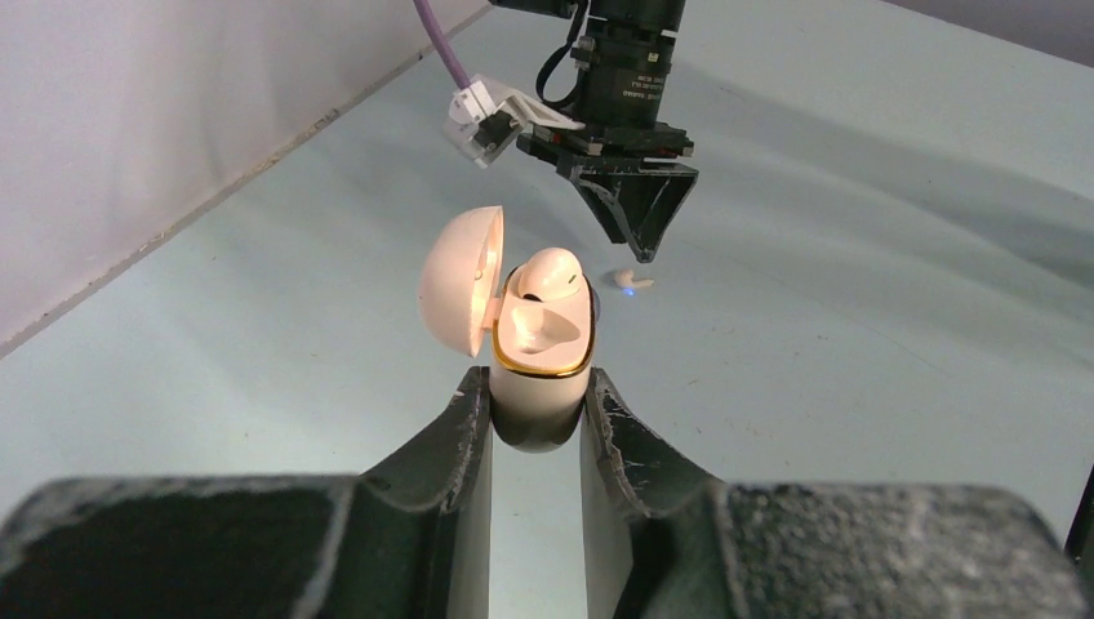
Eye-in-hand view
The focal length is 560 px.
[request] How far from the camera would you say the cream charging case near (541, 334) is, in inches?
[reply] Roughly 4.8 in.
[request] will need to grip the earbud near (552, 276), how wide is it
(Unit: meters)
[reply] 0.015 m, roughly.
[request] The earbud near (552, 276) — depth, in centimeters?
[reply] Maybe 13.1 cm.
